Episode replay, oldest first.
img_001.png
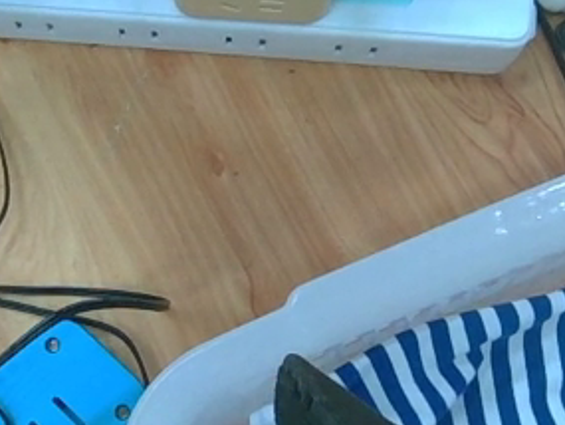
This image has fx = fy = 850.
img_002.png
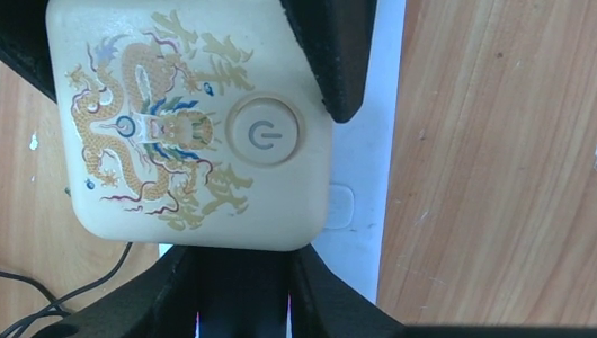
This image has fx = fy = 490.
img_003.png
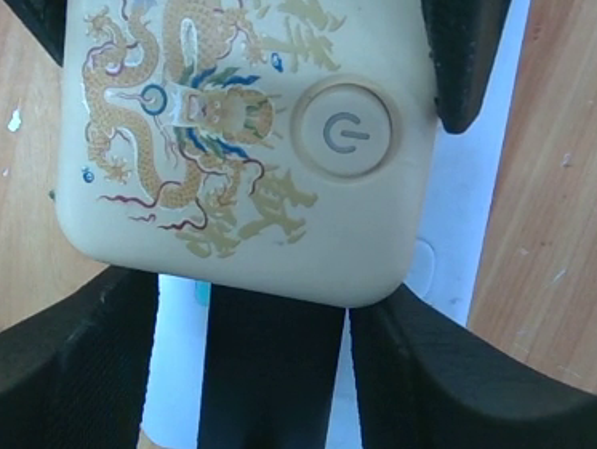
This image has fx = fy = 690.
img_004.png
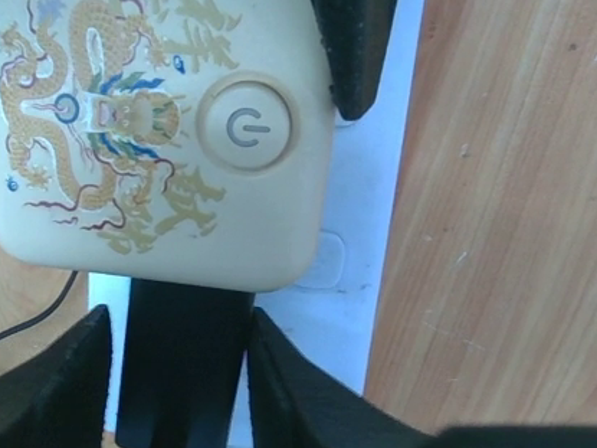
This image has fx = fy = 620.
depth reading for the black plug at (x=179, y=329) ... 0.12 m.
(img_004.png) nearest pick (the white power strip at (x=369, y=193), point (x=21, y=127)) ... Point (x=21, y=127).
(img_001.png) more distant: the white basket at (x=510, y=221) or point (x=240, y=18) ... Point (x=240, y=18).
